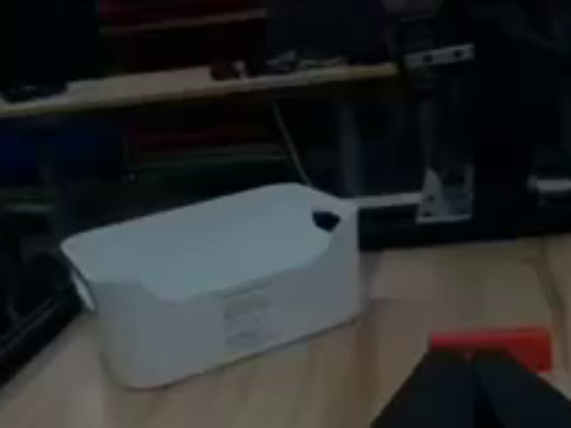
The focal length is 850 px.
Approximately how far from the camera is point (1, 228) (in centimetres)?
243.0

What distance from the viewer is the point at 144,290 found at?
55.5cm

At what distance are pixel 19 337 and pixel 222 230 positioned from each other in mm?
173

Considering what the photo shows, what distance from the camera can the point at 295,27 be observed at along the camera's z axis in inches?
121.33

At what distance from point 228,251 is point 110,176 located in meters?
3.086

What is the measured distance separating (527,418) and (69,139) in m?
3.627

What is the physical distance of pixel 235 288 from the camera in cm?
57.5

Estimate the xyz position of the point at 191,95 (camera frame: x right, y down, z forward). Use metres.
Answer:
(-0.294, -0.383, 2.827)

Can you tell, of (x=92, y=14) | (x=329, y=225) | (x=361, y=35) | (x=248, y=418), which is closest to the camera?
(x=248, y=418)

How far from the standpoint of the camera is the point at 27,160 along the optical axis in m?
3.613

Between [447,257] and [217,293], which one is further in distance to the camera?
[447,257]

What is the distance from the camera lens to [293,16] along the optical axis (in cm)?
308.3

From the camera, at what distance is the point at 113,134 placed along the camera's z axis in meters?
3.644

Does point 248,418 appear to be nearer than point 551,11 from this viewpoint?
Yes

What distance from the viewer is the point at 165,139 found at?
143.37 inches

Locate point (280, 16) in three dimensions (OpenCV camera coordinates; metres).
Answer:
(-0.008, -0.714, 3.129)

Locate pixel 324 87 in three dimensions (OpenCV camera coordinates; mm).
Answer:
(135, -409, 2773)

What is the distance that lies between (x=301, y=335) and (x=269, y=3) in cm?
269.4

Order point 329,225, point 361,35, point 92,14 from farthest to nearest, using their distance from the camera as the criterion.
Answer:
point 92,14 > point 361,35 > point 329,225

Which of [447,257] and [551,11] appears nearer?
[551,11]

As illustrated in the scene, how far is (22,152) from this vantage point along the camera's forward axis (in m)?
3.601

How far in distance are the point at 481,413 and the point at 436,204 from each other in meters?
0.717

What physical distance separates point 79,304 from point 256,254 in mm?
170
